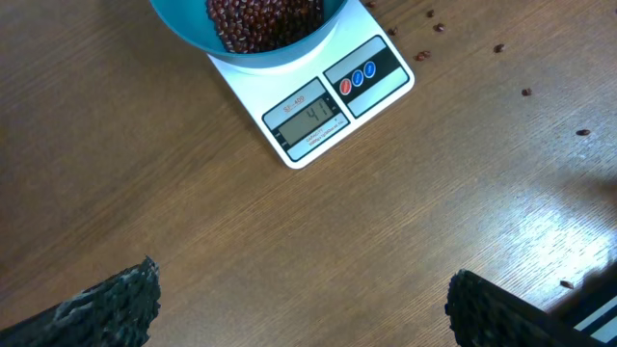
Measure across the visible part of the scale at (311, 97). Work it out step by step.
Actual size ≈ 15.2 cm
Edges: (251, 115), (378, 25)
Apparent size = √((378 - 251)² + (115 - 25)²) = 156 px
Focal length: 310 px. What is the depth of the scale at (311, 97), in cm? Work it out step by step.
Distance from the camera = focal length · actual size / apparent size = 310 · 15.2 / 156 = 30.2 cm
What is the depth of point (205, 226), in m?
0.315
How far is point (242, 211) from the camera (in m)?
0.315
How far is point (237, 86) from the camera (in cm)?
30.4
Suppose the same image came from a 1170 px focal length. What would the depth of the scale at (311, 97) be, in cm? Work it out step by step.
Distance from the camera = focal length · actual size / apparent size = 1170 · 15.2 / 156 = 114.0 cm
